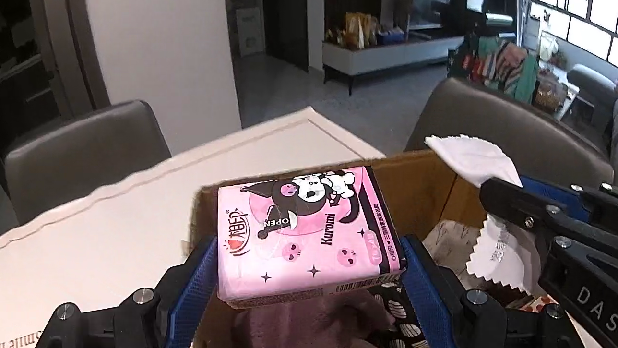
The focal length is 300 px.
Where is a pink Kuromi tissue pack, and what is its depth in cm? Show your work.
Pixel: (303, 237)
Endpoints: (218, 249), (392, 223)
Size in the image = √((392 − 218)² + (249 − 223)²) = 176 px
Actual size ≈ 6.8 cm
Distance from the camera = focal length × actual size ÷ size in the image = 300 × 6.8 ÷ 176 = 11.6 cm
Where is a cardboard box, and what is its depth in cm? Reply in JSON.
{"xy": [421, 189], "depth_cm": 25.7}
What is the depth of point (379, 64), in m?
2.341
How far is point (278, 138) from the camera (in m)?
0.537
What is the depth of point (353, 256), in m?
0.103
